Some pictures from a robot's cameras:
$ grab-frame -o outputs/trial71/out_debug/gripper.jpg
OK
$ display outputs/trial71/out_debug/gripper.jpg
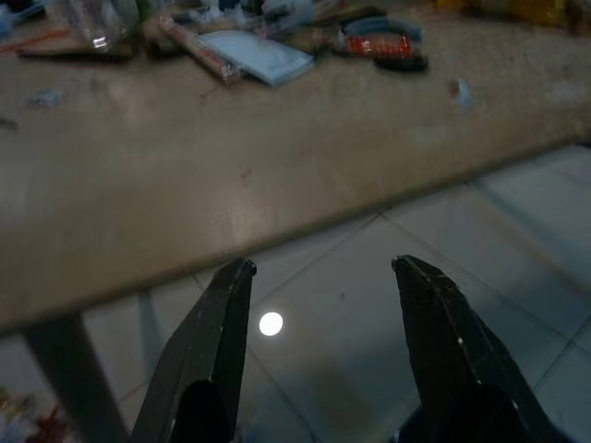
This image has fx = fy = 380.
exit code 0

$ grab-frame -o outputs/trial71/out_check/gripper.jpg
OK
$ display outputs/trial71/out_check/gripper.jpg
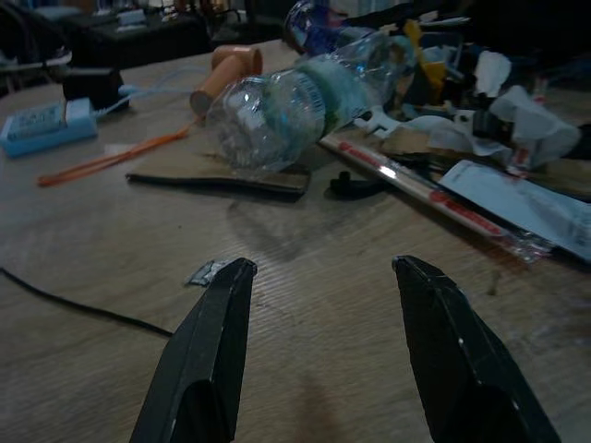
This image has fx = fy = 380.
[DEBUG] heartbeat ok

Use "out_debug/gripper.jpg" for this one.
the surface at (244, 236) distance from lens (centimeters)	17.5
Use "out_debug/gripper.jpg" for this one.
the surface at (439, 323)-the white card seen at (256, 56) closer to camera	surface at (439, 323)
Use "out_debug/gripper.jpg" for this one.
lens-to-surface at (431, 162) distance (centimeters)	19.7
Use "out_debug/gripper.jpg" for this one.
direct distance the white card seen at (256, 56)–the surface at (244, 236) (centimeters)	20.3
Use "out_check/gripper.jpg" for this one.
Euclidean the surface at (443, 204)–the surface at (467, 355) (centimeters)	17.7
